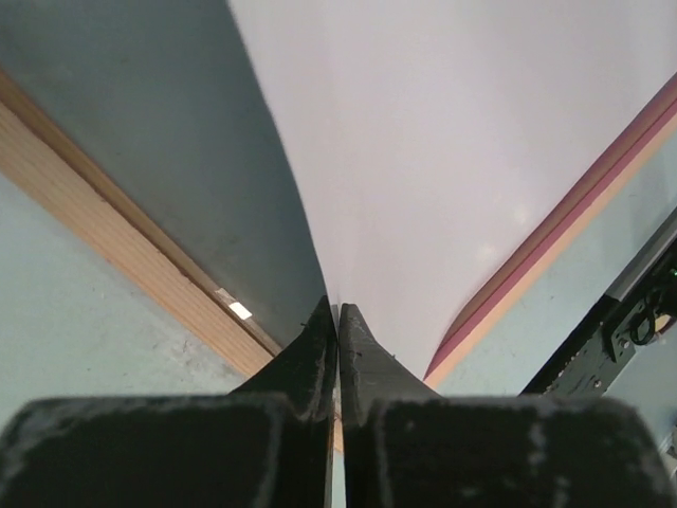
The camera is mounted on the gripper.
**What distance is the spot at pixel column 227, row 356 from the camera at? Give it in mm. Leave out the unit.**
207

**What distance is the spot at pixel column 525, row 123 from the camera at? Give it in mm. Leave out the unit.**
278

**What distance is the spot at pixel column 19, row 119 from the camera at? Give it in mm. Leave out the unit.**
136

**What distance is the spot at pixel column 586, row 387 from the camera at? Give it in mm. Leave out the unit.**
486

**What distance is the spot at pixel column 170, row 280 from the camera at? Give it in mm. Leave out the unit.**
178

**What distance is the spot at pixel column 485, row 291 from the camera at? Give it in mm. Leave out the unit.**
313

